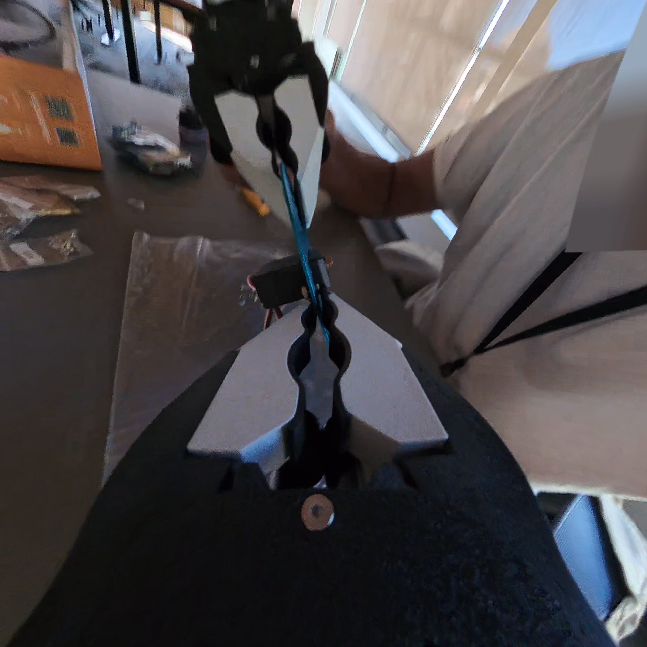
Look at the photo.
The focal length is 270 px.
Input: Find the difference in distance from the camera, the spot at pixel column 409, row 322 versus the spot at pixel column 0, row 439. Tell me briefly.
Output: Roughly 0.194 m.
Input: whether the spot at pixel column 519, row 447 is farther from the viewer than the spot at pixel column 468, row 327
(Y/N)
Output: N
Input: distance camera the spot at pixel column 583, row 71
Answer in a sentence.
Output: The spot at pixel column 583, row 71 sits about 0.276 m away.
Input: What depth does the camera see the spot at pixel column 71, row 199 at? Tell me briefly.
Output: Close to 0.269 m.
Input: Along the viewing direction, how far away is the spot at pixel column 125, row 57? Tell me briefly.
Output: Somewhere near 2.596 m.
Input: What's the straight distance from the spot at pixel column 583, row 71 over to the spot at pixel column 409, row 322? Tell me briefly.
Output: Estimated: 0.307 m.
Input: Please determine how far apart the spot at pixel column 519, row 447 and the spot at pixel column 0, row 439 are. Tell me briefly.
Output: 0.449 m
